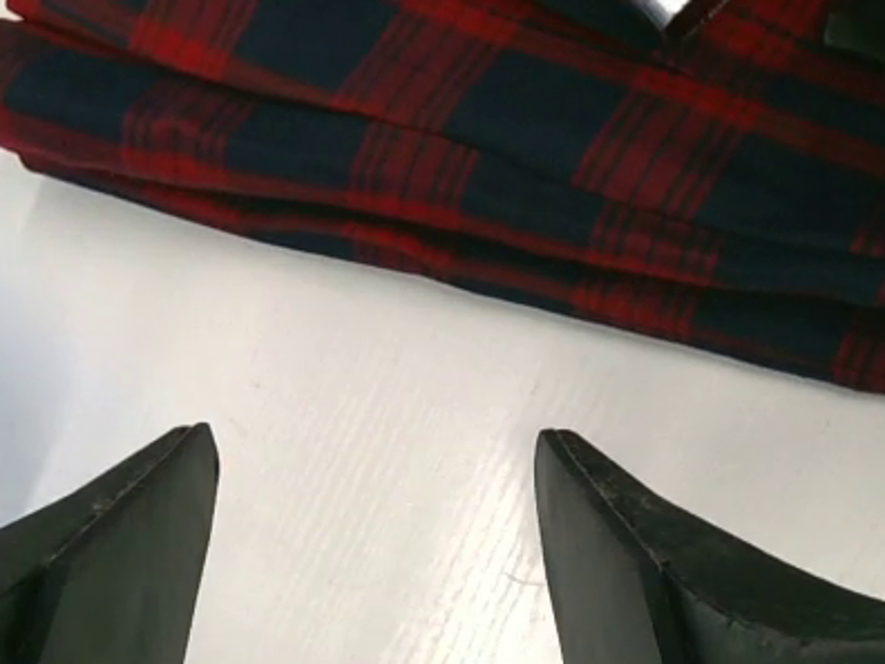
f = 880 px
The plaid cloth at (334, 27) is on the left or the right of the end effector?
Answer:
Left
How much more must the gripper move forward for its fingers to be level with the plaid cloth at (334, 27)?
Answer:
19.3 centimeters
